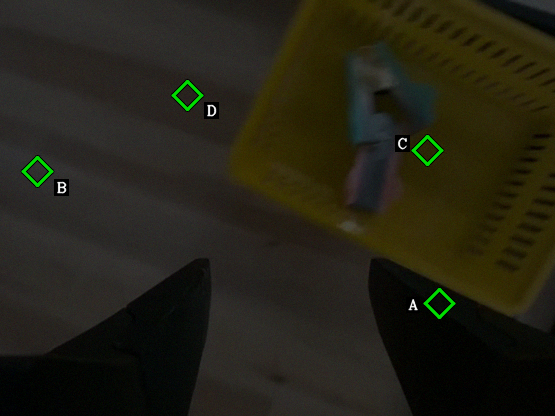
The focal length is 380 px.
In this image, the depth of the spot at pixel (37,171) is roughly twenty-three centimetres.
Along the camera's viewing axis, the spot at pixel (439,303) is eight centimetres out.
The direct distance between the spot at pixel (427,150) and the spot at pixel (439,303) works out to sixteen centimetres.
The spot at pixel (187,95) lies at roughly twenty-two centimetres from the camera.
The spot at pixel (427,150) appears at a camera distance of twenty-two centimetres.
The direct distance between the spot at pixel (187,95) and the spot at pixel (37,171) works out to eleven centimetres.
